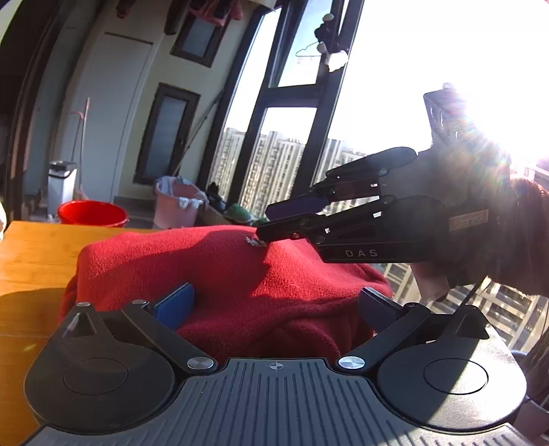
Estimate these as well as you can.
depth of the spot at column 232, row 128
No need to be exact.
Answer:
228 centimetres or so.
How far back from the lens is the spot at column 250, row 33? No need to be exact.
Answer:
Roughly 213 centimetres.
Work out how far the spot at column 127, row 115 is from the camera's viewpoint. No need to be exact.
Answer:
Looks like 190 centimetres.
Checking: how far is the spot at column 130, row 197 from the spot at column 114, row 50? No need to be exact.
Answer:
They're about 145 centimetres apart.
